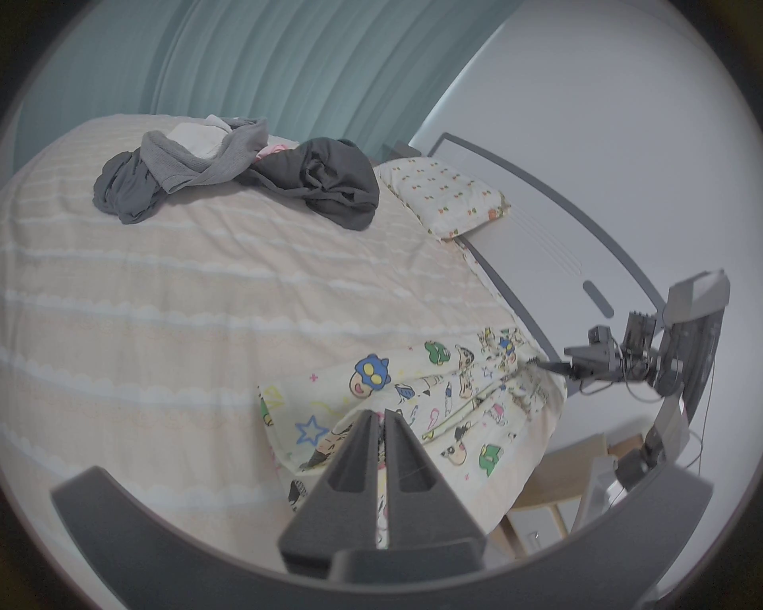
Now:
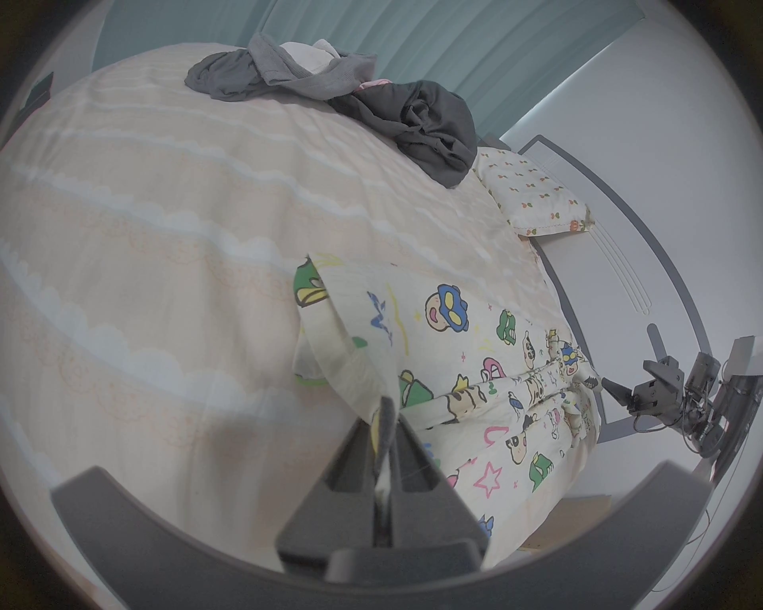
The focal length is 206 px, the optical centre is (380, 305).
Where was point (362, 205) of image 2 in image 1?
[283, 310]
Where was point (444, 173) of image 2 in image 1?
[354, 219]
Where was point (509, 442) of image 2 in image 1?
[445, 453]
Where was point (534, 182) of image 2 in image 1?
[447, 183]
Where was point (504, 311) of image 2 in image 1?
[427, 343]
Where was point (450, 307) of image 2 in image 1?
[371, 374]
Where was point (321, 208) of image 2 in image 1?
[252, 333]
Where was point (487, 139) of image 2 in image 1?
[398, 148]
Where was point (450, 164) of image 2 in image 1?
[357, 209]
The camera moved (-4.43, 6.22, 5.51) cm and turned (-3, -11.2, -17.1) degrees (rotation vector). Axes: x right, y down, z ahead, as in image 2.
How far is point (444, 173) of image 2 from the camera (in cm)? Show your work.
In image 1: (354, 219)
Lens distortion: too large to triangulate
Depth ≈ 36.8 cm
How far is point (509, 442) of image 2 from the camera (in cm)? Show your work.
In image 1: (445, 453)
Lens distortion: too large to triangulate
Depth ≈ 12.6 cm
